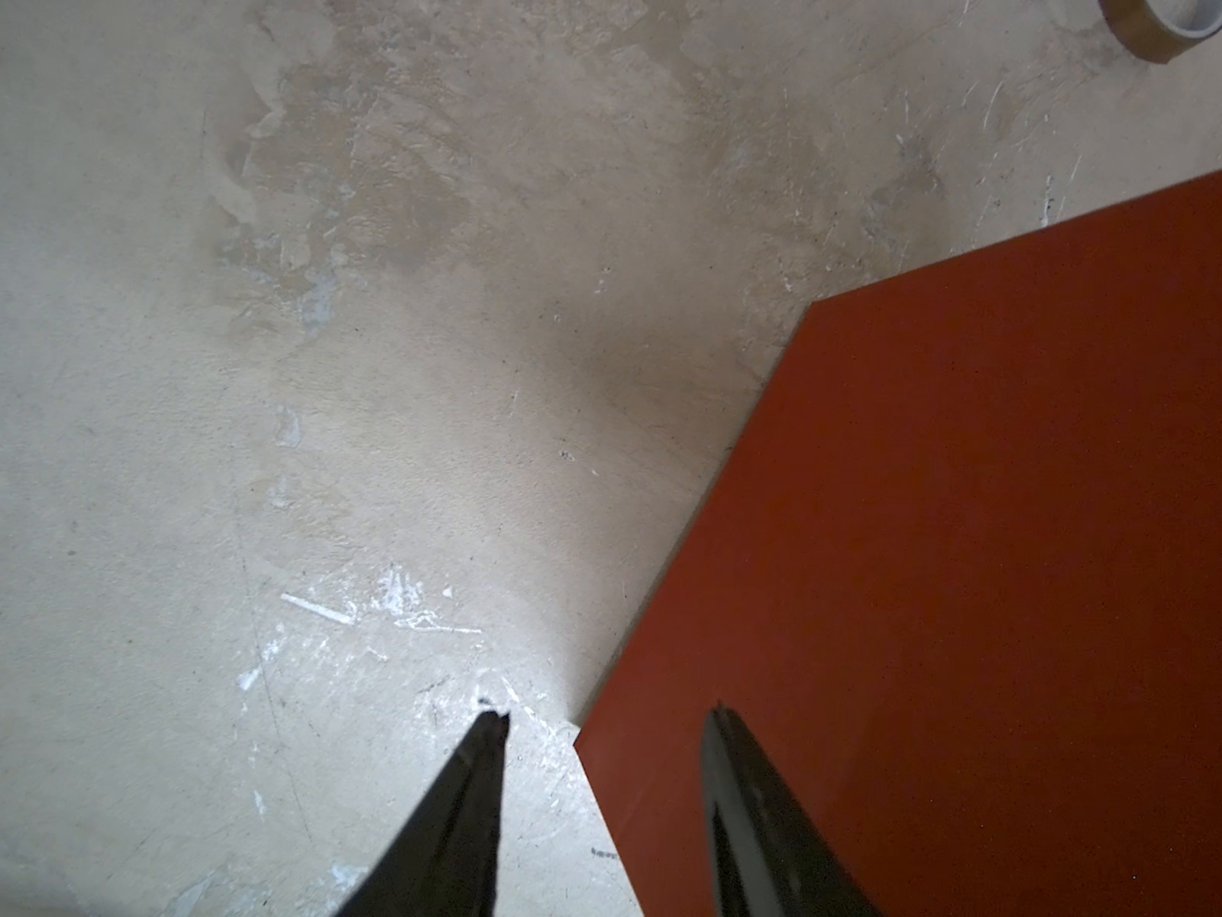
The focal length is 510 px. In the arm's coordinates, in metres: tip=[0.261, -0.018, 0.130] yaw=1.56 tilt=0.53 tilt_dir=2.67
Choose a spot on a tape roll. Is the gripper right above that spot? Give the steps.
Tape roll: at (1146, 30)
Going straight down, the gripper lands at: (540, 579)
Error right in the image ≈ 0.322 m
Error up in the image ≈ 0.260 m
Image right, in the arm's axes = (cos(yaw), sin(yaw)) = (cos(1.56), sin(1.56)) = (0.011, 1.000)
Image up, in the arm's axes = (-sin(yaw), cos(yaw)) = (-1.000, 0.011)
Move = error right * image right + error up * image up = 0.322 * (0.011, 1.000) + 0.260 * (-1.000, 0.011) = (-0.256, 0.325) m
Goal = tip + move = (0.261, -0.018) + (-0.256, 0.325) = (0.005, 0.307) m
Length of the move = sqrt((-0.256)^2 + 0.325^2) = 0.414 m
Lined up (within 0.02 m)? 0.414 >= 0.02, so no
